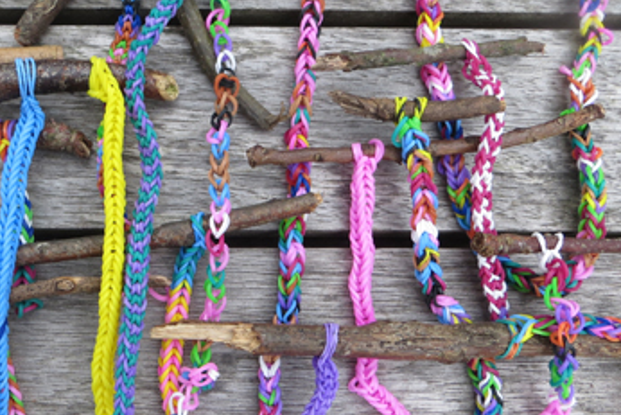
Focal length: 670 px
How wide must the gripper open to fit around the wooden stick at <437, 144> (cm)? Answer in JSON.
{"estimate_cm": 0.5}
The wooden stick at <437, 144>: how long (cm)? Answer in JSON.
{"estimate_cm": 13.1}
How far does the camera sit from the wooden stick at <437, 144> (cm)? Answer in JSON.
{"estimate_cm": 24.5}
